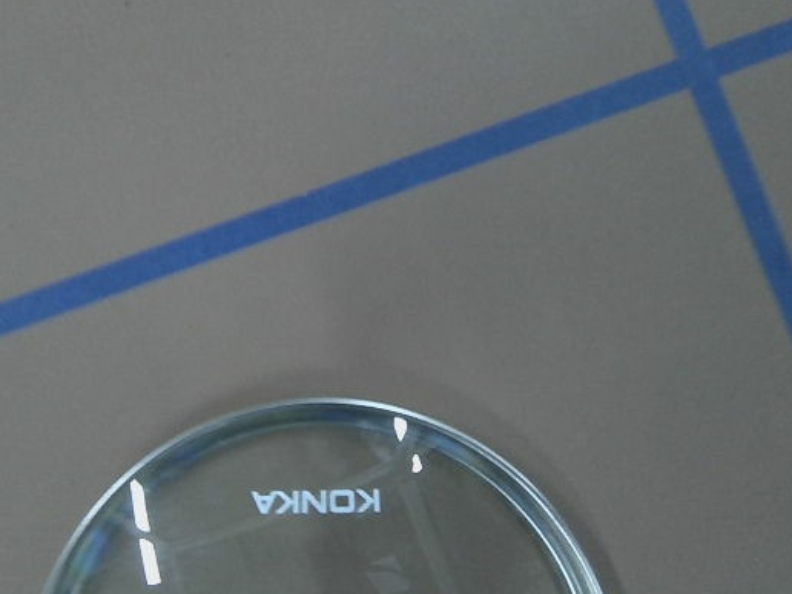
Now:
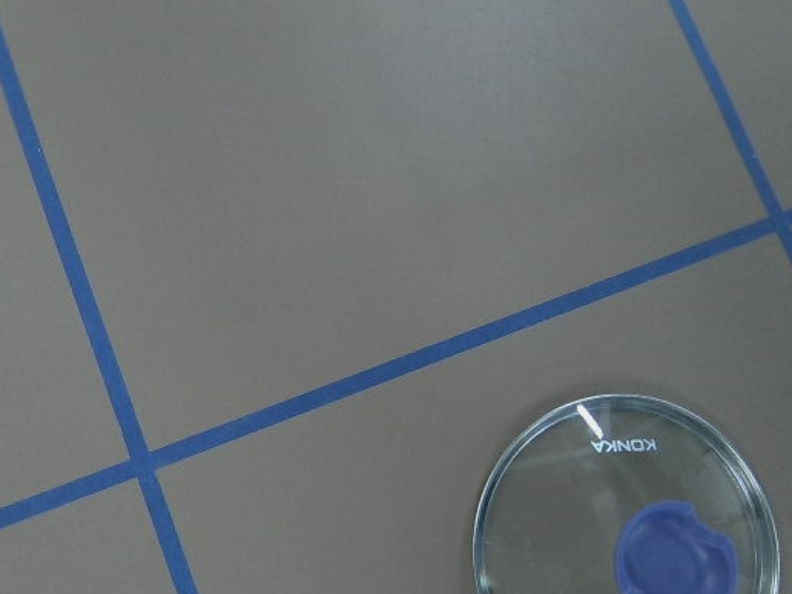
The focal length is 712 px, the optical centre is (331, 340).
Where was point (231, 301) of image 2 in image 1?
out of view
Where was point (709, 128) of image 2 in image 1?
out of view
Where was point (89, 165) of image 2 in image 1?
out of view
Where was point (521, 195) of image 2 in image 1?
[196, 29]
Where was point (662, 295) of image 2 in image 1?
[451, 213]
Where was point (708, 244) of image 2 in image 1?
[550, 118]
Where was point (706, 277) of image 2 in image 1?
[542, 179]
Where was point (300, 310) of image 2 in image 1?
out of view
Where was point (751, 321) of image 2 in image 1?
[623, 263]
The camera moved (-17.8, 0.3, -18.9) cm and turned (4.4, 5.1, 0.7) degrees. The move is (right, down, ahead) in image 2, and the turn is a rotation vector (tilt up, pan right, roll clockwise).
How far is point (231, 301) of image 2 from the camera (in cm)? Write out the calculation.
Match in image 1: out of view, so can't triangulate
Depth by eye ≈ 39.8 cm
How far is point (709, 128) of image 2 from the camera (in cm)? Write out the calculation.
Match in image 1: out of view, so can't triangulate
Depth by eye ≈ 44.0 cm
